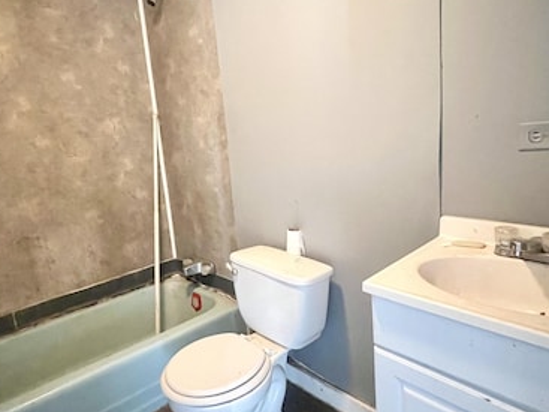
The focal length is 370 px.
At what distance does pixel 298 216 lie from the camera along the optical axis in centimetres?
167

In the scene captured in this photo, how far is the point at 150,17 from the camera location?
2.14 m

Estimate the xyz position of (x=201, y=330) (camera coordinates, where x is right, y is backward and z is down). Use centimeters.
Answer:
(-39, -187, 63)

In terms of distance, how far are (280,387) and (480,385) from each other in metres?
0.91

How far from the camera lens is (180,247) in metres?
2.46

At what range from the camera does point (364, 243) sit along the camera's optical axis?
146cm

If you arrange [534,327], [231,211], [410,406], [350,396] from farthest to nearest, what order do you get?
[231,211] → [350,396] → [410,406] → [534,327]

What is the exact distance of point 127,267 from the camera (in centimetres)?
230

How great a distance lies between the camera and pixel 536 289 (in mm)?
1042

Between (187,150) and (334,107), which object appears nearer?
(334,107)

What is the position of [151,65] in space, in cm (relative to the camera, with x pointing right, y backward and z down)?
(-79, -224, -90)

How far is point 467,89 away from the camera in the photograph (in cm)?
113

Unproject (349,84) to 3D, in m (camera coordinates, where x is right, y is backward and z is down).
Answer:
(0.26, -1.36, -0.45)

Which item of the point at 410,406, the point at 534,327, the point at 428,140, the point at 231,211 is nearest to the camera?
the point at 534,327

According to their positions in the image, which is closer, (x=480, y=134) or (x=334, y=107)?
(x=480, y=134)

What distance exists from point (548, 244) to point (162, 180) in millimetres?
1998

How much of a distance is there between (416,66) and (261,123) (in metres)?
0.72

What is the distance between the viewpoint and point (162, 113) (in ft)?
7.47

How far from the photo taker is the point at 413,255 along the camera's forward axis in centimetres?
113

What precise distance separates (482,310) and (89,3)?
7.70 ft

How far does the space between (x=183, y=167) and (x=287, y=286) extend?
3.65ft

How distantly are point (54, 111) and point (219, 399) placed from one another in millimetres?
1704

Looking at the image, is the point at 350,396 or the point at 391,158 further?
the point at 350,396
